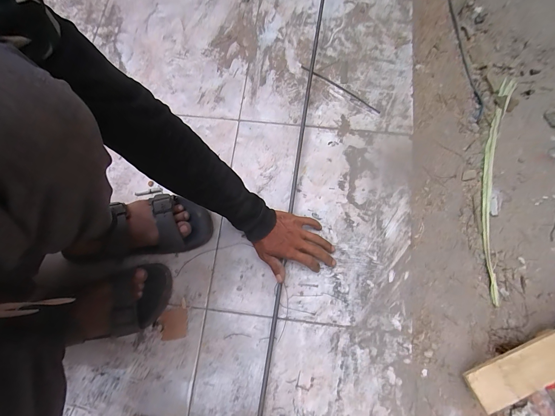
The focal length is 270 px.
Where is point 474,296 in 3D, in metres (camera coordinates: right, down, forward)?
(0.380, 0.171, 0.522)

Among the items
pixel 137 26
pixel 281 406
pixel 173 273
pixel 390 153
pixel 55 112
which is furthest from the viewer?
pixel 137 26

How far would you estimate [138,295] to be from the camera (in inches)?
19.27

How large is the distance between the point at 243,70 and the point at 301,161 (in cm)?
26.0

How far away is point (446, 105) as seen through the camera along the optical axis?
62.7cm

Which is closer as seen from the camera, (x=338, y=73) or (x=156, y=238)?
(x=156, y=238)

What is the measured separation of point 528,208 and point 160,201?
77.3 cm

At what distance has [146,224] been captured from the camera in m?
0.502

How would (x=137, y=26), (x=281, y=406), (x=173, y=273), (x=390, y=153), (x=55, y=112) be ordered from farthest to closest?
(x=137, y=26) → (x=390, y=153) → (x=173, y=273) → (x=281, y=406) → (x=55, y=112)

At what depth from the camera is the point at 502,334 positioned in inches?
20.46

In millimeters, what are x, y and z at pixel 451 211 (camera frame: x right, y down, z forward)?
(350, 8, 545)

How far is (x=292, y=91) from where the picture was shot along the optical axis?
617 mm

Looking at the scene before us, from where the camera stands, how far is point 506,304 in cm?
53.3

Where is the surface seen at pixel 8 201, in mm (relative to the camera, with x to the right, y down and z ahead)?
(-172, -4, 173)

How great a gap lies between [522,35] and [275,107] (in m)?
0.697

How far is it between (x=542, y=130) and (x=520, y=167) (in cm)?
11.2

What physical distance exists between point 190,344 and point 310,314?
223 millimetres

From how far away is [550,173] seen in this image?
0.607 metres

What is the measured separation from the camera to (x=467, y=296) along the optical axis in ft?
1.671

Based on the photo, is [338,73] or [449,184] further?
[338,73]

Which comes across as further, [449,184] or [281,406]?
[449,184]

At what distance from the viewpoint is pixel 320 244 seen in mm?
503

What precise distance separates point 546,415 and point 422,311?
0.806 feet
